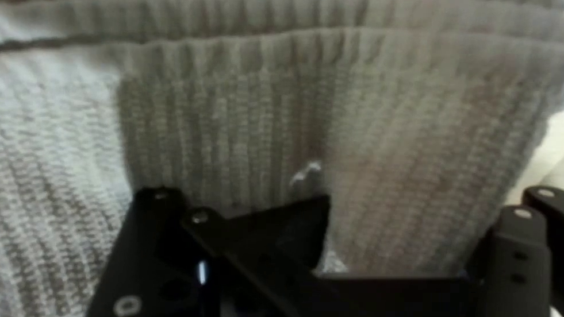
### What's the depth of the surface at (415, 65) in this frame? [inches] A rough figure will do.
Roughly 5 in.

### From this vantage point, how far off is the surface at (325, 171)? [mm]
Roughly 142 mm.

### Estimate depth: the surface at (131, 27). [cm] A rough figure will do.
Roughly 11 cm.

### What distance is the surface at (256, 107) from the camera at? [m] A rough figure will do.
Roughly 0.13 m.

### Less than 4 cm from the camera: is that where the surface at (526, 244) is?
No.

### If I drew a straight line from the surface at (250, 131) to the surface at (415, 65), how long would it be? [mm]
Roughly 52 mm.

